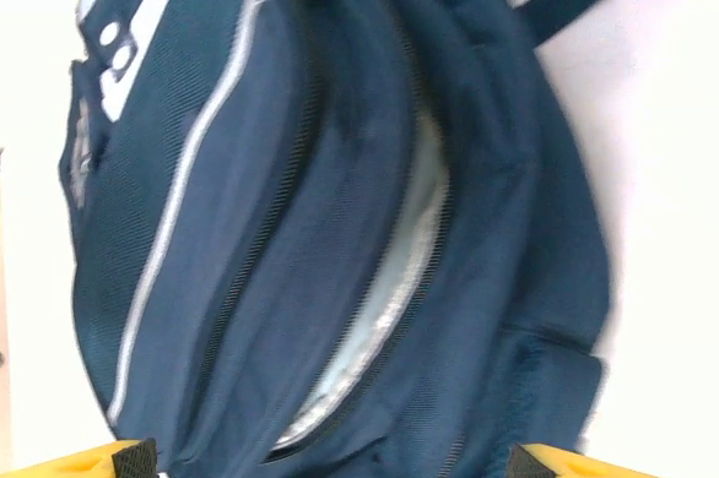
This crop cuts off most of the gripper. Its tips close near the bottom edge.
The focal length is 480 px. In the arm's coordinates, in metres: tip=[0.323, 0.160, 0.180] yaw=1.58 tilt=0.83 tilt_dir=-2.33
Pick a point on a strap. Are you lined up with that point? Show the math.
Strap: at (546, 17)
Going straight down, the gripper lands at: (516, 400)
Offset right in the image ≈ 0.005 m
Offset up in the image ≈ 0.177 m
Image right, in the arm's axes = (cos(yaw), sin(yaw)) = (cos(1.58), sin(1.58)) = (-0.009, 1.000)
Image up, in the arm's axes = (-sin(yaw), cos(yaw)) = (-1.000, -0.009)
Move = offset right × image right + offset up × image up = 0.005 × (-0.009, 1.000) + 0.177 × (-1.000, -0.009) = (-0.177, 0.003) m
Goal = tip + move = (0.323, 0.160) + (-0.177, 0.003) = (0.146, 0.163) m
Distance to move = √((-0.177)² + 0.003²) = 0.177 m
Lined up (within 0.02 m)? 0.177 ≥ 0.02, so no
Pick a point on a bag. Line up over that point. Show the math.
Bag: at (342, 275)
Going straight down, the gripper lands at: (516, 400)
Offset right in the image ≈ -0.033 m
Offset up in the image ≈ 0.044 m
Image right, in the arm's axes = (cos(yaw), sin(yaw)) = (cos(1.58), sin(1.58)) = (-0.009, 1.000)
Image up, in the arm's axes = (-sin(yaw), cos(yaw)) = (-1.000, -0.009)
Move = offset right × image right + offset up × image up = -0.033 × (-0.009, 1.000) + 0.044 × (-1.000, -0.009) = (-0.044, -0.033) m
Goal = tip + move = (0.323, 0.160) + (-0.044, -0.033) = (0.279, 0.127) m
Distance to move = √((-0.044)² + (-0.033)²) = 0.055 m
Lined up already (within 0.02 m)? 0.055 ≥ 0.02, so no
